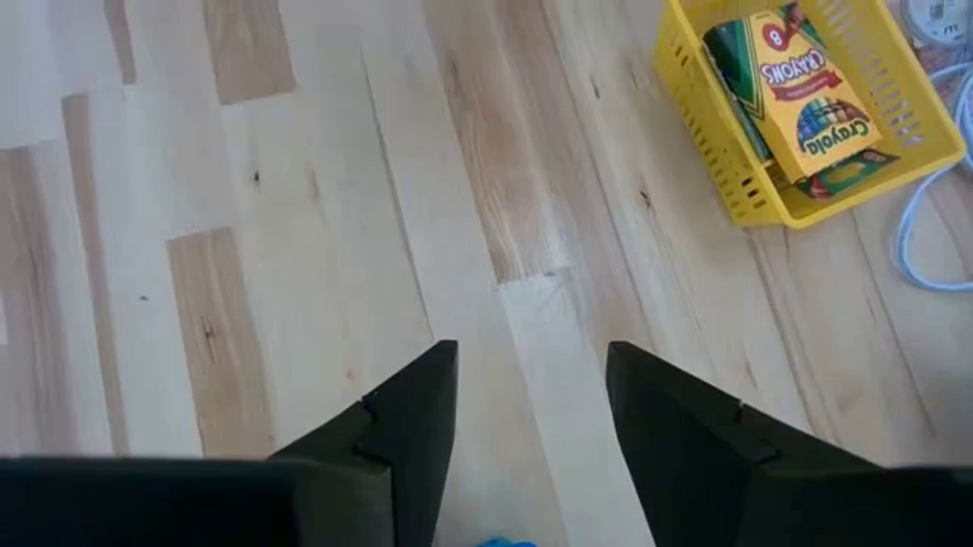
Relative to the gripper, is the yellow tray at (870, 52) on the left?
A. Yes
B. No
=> B.
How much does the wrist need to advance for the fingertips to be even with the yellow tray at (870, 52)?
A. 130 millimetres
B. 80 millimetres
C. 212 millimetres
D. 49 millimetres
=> C.
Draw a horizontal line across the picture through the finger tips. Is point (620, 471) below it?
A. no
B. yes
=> B.
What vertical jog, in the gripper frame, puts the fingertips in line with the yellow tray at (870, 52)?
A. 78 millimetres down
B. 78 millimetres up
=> B.
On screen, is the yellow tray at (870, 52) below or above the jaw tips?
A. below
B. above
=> B.
